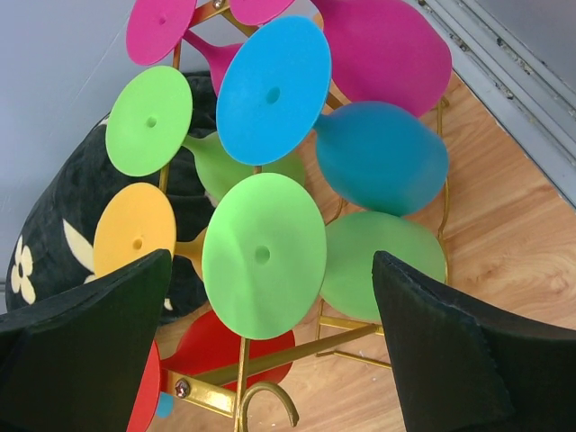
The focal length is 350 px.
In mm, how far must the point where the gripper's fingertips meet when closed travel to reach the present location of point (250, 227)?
23

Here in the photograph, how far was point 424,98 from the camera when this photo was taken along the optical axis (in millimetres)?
269

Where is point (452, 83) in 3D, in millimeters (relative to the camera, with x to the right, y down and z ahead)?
(218, -170, 453)

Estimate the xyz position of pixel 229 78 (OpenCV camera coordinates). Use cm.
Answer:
(-3.1, -7.4, 19.1)

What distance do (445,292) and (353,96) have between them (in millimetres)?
214

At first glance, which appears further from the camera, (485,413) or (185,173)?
(185,173)

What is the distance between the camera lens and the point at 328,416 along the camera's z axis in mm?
482

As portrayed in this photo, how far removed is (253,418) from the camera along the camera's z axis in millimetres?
555

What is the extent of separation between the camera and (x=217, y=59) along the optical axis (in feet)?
0.944

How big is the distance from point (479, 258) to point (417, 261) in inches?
8.37

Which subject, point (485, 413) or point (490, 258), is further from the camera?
point (490, 258)

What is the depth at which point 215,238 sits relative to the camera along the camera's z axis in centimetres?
17.8

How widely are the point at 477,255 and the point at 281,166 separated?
273mm

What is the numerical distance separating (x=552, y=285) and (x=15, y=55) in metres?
0.751

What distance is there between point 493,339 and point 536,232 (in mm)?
389

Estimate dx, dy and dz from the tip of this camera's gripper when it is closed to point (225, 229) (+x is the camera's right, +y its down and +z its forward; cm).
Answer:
(-2.3, -1.1, 2.6)

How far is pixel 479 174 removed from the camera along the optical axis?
418 millimetres

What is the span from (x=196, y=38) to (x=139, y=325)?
218 millimetres

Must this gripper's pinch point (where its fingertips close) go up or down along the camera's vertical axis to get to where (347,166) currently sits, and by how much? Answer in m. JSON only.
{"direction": "up", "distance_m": 0.051}

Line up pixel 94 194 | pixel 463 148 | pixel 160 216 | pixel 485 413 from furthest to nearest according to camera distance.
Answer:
pixel 94 194, pixel 463 148, pixel 160 216, pixel 485 413

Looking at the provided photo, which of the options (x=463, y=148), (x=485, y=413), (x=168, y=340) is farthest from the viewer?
(x=168, y=340)

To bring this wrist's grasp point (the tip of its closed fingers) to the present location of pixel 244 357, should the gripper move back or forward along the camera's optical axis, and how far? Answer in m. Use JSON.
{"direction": "forward", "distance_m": 0.023}

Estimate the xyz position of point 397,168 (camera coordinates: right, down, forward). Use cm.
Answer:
(7.5, -3.0, 23.5)

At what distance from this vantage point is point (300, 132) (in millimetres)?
157

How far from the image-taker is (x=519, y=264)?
14.95 inches

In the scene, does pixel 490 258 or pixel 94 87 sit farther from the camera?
pixel 94 87

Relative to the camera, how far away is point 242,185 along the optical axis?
171 mm
